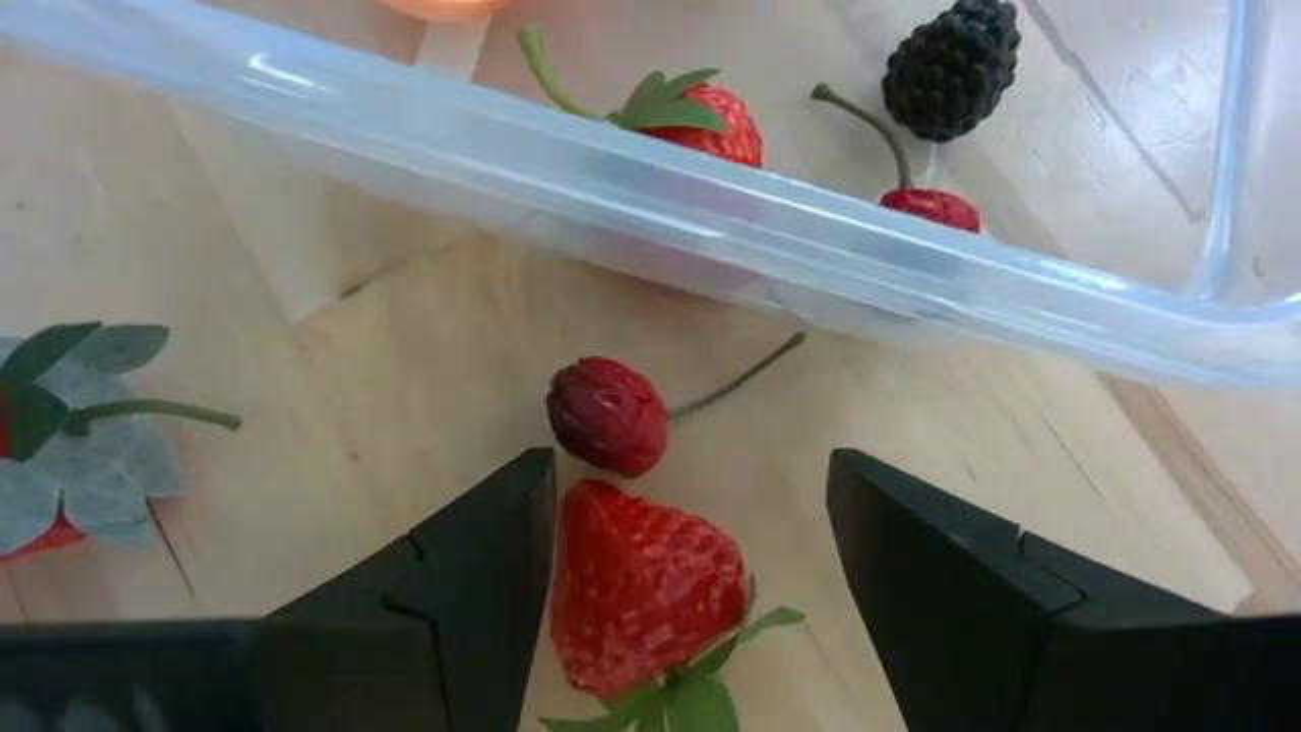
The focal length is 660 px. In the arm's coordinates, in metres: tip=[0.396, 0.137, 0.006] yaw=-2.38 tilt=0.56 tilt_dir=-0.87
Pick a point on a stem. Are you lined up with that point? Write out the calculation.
Stem: pixel (736, 383)
Where the gripper would land: (699, 483)
Offset right in the picture ≈ 0.007 m
Offset up in the picture ≈ 0.019 m
Picture right, in the arm's axes = (cos(yaw), sin(yaw)) = (cos(-2.38), sin(-2.38)) = (-0.724, -0.690)
Picture up, in the arm's axes = (-sin(yaw), cos(yaw)) = (0.690, -0.724)
Move = offset right * picture right + offset up * picture up = 0.007 * (-0.724, -0.690) + 0.019 * (0.690, -0.724) = (0.008, -0.019) m
Goal = tip + move = (0.396, 0.137) + (0.008, -0.019) = (0.404, 0.118) m
Length of the move = sqrt(0.008^2 + (-0.019)^2) = 0.021 m
Lined up (within 0.02 m)? 0.021 >= 0.02, so no
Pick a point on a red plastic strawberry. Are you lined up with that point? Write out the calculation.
Red plastic strawberry: pixel (641, 586)
Where the gripper would land: (699, 483)
Offset right in the picture ≈ -0.012 m
Offset up in the picture ≈ -0.017 m
Picture right, in the arm's axes = (cos(yaw), sin(yaw)) = (cos(-2.38), sin(-2.38)) = (-0.724, -0.690)
Picture up, in the arm's axes = (-sin(yaw), cos(yaw)) = (0.690, -0.724)
Move = offset right * picture right + offset up * picture up = -0.012 * (-0.724, -0.690) + (-0.017) * (0.690, -0.724) = (-0.003, 0.021) m
Goal = tip + move = (0.396, 0.137) + (-0.003, 0.021) = (0.393, 0.158) m
Length of the move = sqrt((-0.003)^2 + 0.021^2) = 0.021 m
Lined up (within 0.02 m)? 0.021 >= 0.02, so no
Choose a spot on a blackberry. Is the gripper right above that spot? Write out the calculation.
Blackberry: pixel (954, 68)
Where the gripper would land: (699, 483)
Offset right in the picture ≈ 0.047 m
Offset up in the picture ≈ 0.077 m
Picture right, in the arm's axes = (cos(yaw), sin(yaw)) = (cos(-2.38), sin(-2.38)) = (-0.724, -0.690)
Picture up, in the arm's axes = (-sin(yaw), cos(yaw)) = (0.690, -0.724)
Move = offset right * picture right + offset up * picture up = 0.047 * (-0.724, -0.690) + 0.077 * (0.690, -0.724) = (0.019, -0.088) m
Goal = tip + move = (0.396, 0.137) + (0.019, -0.088) = (0.415, 0.049) m
Length of the move = sqrt(0.019^2 + (-0.088)^2) = 0.090 m
Lined up (within 0.02 m)? 0.090 >= 0.02, so no
